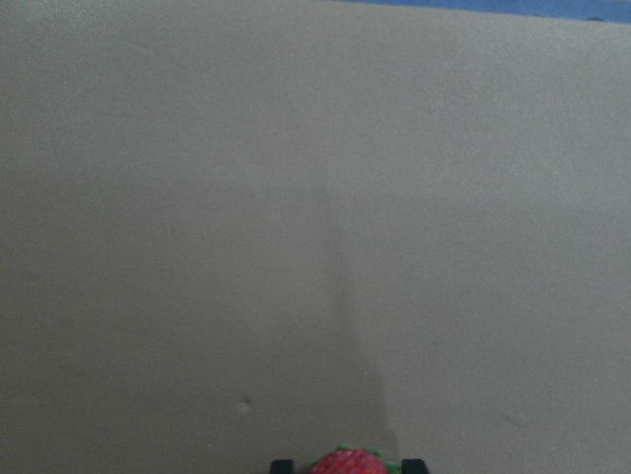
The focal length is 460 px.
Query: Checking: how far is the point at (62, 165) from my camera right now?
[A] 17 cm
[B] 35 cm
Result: [A] 17 cm
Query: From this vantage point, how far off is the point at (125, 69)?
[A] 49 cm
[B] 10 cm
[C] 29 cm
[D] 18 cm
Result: [D] 18 cm
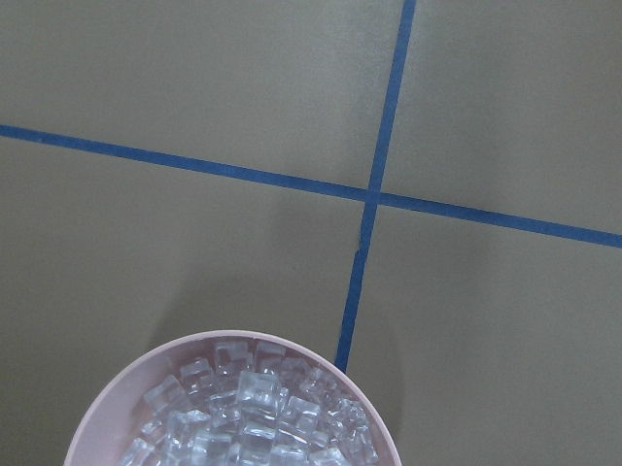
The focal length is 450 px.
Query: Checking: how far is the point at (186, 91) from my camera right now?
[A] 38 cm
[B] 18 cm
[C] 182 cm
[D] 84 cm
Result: [A] 38 cm
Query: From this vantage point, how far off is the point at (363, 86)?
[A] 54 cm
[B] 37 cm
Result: [B] 37 cm
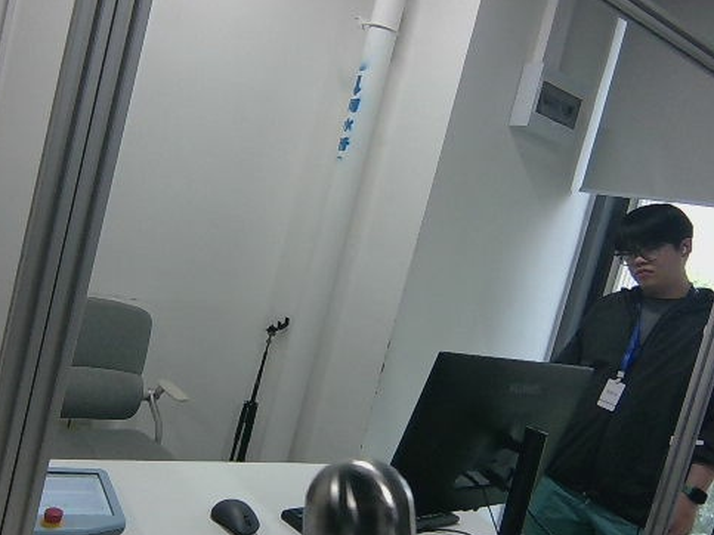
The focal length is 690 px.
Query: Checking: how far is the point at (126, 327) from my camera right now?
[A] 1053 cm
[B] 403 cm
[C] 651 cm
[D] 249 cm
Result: [D] 249 cm
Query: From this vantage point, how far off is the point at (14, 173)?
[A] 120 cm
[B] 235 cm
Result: [B] 235 cm
